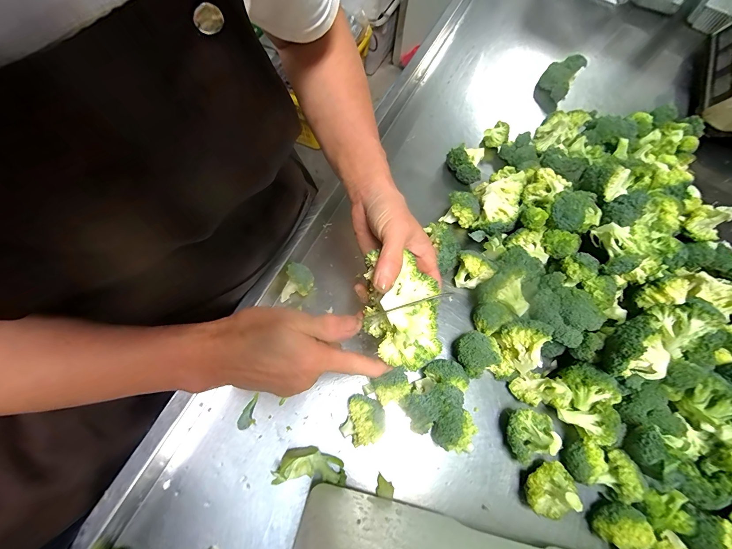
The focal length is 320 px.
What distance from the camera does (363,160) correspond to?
30.6 centimetres

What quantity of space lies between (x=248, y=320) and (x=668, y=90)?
103.5 centimetres

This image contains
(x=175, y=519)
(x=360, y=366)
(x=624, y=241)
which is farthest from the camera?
(x=624, y=241)

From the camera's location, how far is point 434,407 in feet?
1.12

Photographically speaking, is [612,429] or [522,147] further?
[522,147]

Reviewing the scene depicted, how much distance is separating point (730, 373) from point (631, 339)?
0.19 m

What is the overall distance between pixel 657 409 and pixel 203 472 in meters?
0.53

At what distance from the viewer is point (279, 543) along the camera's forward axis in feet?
1.10

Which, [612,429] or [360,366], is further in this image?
[612,429]

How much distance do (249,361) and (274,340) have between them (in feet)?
0.08

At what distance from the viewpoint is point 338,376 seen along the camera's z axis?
406mm

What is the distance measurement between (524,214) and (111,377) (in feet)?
1.55

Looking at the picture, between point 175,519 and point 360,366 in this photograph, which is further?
point 175,519

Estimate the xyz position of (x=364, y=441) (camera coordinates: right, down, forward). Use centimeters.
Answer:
(-0.2, 18.2, 34.8)

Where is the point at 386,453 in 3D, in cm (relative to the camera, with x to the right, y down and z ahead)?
(2.5, 21.5, 38.2)

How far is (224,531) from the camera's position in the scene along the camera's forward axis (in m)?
0.34

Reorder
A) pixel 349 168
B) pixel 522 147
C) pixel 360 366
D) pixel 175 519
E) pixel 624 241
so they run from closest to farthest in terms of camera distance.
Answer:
pixel 360 366
pixel 349 168
pixel 175 519
pixel 624 241
pixel 522 147

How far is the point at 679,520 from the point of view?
0.34 m

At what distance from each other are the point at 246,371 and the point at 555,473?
1.147 feet

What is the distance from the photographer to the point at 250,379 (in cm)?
25.3

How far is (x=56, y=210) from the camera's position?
0.17m

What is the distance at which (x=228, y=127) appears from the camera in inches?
7.64

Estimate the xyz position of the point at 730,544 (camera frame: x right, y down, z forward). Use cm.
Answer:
(38.3, 28.4, 33.5)
